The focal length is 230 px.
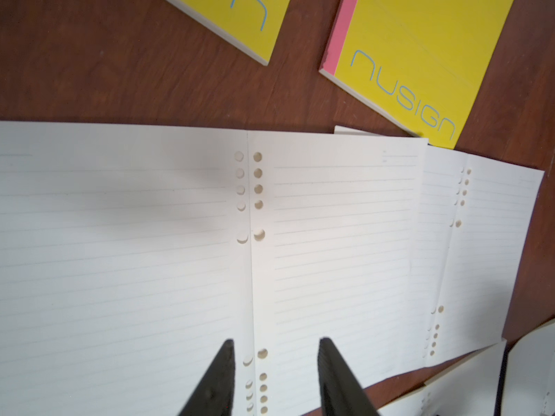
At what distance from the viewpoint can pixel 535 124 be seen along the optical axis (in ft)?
0.85

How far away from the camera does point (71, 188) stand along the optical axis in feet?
0.40

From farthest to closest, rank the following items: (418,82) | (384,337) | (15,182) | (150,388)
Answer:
1. (384,337)
2. (418,82)
3. (150,388)
4. (15,182)

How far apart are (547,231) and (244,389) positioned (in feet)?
1.40

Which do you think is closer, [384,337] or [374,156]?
[374,156]

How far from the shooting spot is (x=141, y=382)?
0.482 ft

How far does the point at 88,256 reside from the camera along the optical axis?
12.8cm

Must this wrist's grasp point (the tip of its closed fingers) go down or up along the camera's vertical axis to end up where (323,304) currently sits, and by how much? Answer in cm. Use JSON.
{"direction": "down", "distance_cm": 2.1}

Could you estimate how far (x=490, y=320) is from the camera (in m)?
0.29

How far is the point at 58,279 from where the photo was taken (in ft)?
0.41

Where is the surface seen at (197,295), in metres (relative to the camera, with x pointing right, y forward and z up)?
(-0.052, 0.151, -0.054)

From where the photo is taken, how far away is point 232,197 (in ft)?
0.49

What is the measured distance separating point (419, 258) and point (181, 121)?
230 mm

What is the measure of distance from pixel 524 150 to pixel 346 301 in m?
0.27

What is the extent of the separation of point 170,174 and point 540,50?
0.38m

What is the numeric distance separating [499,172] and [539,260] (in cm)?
17.7

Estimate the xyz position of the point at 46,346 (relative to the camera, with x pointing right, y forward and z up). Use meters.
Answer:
(-0.127, 0.127, -0.071)

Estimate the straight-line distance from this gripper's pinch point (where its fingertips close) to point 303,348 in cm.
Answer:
11.1

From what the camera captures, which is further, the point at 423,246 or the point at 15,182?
the point at 423,246

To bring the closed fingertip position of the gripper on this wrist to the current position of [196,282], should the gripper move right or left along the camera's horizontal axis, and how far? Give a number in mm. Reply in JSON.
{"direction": "left", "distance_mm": 53}

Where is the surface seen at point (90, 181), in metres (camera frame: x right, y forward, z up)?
(-0.098, 0.124, 0.013)

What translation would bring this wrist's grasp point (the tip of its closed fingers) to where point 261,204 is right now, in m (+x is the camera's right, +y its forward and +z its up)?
(-0.012, 0.063, 0.055)

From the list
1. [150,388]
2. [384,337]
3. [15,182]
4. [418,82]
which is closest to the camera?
[15,182]

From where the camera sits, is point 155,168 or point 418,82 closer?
point 155,168

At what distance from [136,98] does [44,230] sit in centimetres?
7.9

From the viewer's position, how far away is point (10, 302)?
0.391ft

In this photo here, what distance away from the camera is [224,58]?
138 mm
